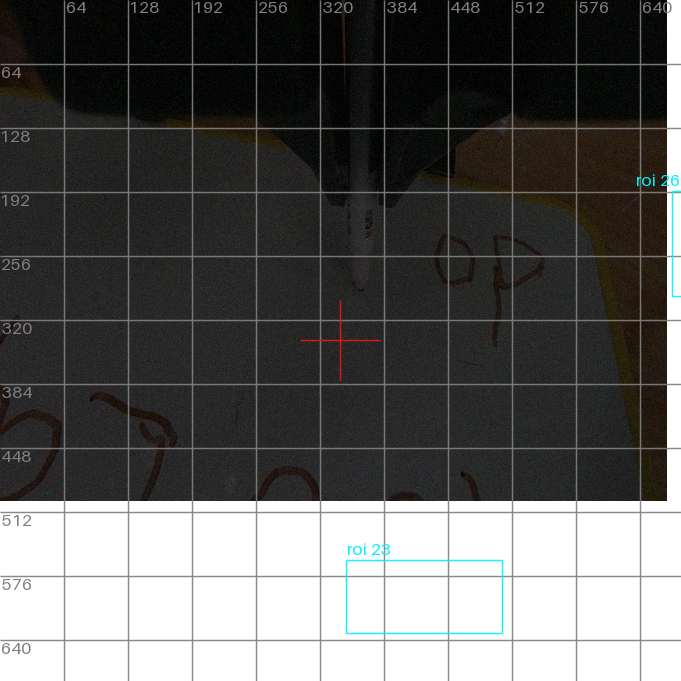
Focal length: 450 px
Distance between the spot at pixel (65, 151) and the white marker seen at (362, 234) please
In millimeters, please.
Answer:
167
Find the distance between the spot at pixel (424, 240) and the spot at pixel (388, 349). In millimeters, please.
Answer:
62
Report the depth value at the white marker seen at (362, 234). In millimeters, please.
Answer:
157
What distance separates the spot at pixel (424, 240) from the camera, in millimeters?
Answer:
218
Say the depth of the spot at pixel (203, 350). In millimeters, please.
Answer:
173
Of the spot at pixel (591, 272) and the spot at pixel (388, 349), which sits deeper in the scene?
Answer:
spot at pixel (591, 272)
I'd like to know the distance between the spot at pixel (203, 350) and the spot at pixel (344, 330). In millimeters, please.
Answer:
56
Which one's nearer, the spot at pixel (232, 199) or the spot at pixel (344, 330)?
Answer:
spot at pixel (344, 330)
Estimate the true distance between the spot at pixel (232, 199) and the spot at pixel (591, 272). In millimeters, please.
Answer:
181
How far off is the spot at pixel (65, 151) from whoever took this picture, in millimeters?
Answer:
226
